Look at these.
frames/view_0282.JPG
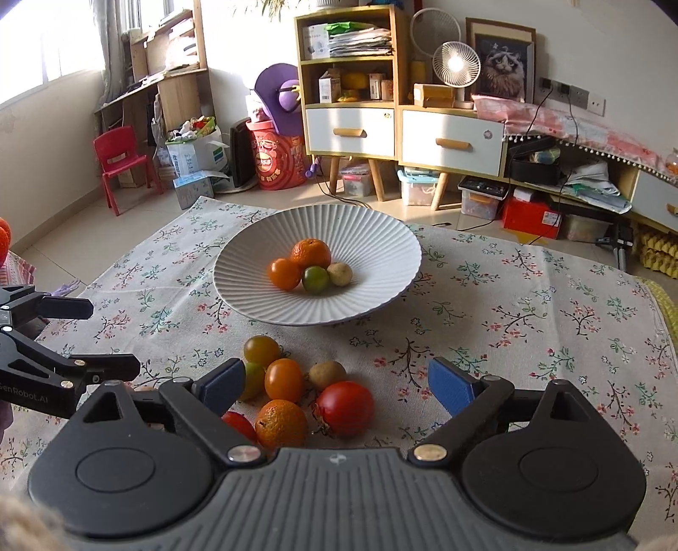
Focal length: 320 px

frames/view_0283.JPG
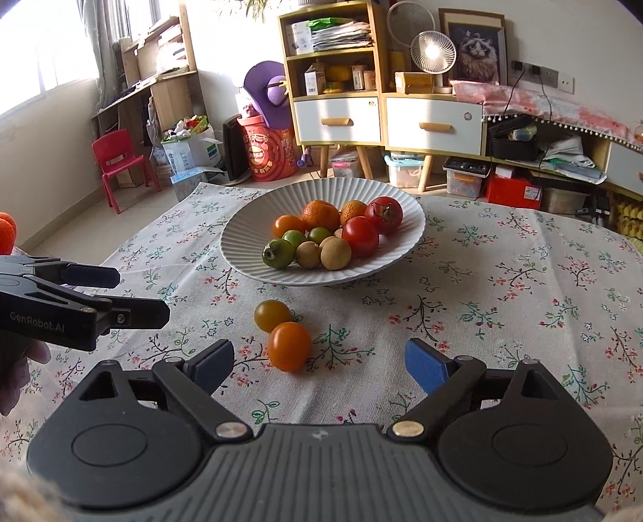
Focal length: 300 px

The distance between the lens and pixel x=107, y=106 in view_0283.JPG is 162.6 cm.
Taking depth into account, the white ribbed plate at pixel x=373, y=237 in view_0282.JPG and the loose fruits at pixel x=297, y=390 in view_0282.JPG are 19.9 cm apart.
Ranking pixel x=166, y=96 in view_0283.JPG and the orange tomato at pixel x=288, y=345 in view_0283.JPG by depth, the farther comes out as pixel x=166, y=96 in view_0283.JPG.
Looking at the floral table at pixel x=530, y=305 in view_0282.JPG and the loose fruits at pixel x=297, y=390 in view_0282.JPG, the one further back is the floral table.
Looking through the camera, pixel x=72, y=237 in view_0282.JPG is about 136.9 cm away.
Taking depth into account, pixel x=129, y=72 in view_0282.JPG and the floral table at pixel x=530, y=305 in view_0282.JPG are 274.3 cm apart.
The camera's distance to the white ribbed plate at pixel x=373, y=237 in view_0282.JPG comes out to 35.1 cm.
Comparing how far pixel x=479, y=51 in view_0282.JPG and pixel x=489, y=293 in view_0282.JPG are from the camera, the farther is pixel x=479, y=51 in view_0282.JPG.
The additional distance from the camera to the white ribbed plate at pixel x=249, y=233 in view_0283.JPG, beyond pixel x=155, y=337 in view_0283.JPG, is 6.3 cm.
